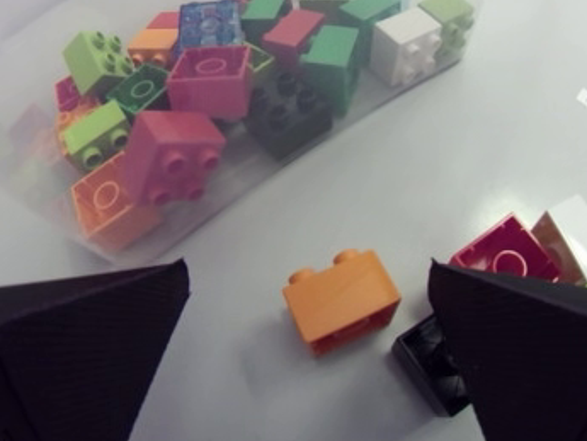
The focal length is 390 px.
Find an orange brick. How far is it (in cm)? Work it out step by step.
Position in the image: (341, 300)
Endpoints: (292, 321), (388, 277)
Size in pixels = √((388 − 292)² + (321 − 277)²) = 106 px
Real size ≈ 3.2 cm
Depth = focal length × real size / size in pixels = 390 × 3.2 / 106 = 11.8 cm
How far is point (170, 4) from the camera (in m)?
0.08
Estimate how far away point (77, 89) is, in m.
0.08
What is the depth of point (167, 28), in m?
0.09
